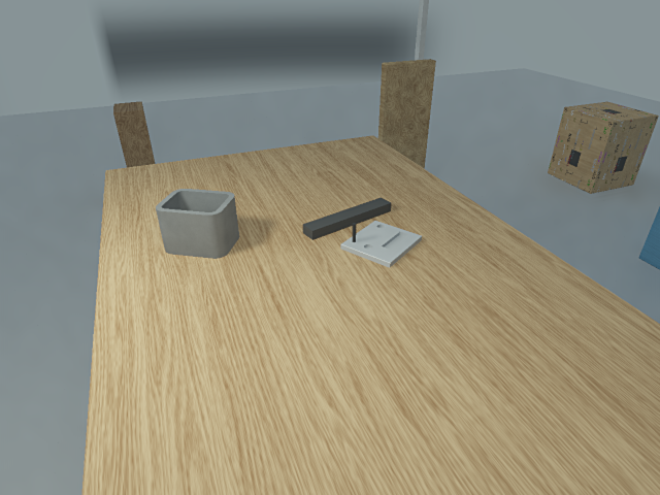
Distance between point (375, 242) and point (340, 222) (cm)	7.4
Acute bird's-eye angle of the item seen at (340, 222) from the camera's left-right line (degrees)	36
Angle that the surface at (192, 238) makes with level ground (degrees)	90
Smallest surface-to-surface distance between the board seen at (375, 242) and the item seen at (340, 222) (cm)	1.9
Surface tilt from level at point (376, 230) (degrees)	3
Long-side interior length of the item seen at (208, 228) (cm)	8.2
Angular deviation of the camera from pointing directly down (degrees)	59
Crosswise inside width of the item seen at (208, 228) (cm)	6.1
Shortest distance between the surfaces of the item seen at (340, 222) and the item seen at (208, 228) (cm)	9.8
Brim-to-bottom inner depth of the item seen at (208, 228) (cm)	6.2
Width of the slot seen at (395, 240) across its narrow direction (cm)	1.5
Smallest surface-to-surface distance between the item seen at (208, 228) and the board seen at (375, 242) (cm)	15.9
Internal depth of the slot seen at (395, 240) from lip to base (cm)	0.6
